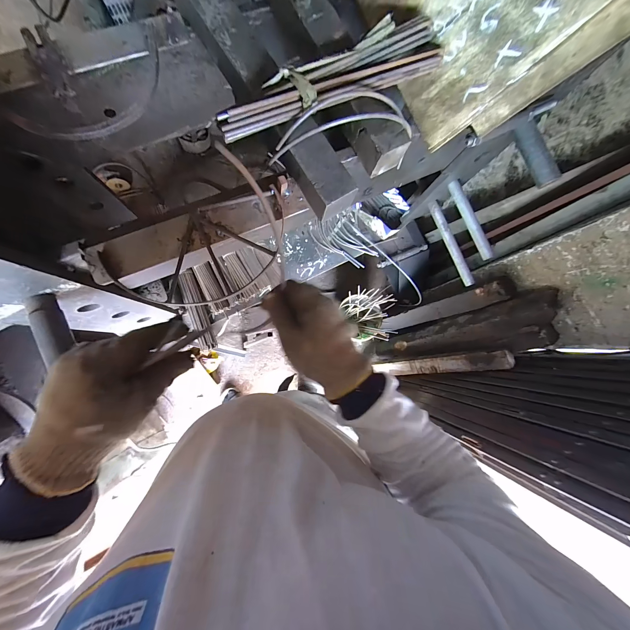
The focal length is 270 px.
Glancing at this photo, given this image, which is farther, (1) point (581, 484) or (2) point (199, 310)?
(2) point (199, 310)

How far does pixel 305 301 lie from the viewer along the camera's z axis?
0.909 feet

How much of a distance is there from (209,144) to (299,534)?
5.001ft

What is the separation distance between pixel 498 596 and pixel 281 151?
424 millimetres

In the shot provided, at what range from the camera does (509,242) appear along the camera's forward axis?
0.81 meters

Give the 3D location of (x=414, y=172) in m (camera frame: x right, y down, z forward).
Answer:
(0.200, -0.285, 0.548)

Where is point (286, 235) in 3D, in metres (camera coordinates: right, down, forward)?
(-0.095, -0.268, 0.926)

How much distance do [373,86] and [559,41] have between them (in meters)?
0.21

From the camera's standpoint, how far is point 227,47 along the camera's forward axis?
34.0 centimetres

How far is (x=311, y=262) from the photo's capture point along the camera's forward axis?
36.44 inches

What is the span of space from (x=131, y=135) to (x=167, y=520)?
0.62m

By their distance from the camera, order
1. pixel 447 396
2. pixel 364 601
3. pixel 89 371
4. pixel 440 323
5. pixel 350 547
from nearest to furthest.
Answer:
pixel 364 601 < pixel 350 547 < pixel 89 371 < pixel 447 396 < pixel 440 323

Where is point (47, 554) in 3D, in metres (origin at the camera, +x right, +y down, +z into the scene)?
(-0.213, 0.191, 0.218)

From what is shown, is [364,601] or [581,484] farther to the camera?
[581,484]

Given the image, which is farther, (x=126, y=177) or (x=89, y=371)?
(x=126, y=177)

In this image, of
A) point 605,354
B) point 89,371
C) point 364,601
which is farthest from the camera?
point 605,354

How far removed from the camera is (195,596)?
16.2 centimetres

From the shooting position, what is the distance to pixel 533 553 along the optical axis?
188 millimetres

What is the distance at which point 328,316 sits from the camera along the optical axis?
28.0 cm

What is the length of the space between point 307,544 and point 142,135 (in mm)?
675

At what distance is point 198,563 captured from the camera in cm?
17.9

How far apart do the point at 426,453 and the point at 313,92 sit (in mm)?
421

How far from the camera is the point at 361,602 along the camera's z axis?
0.15m
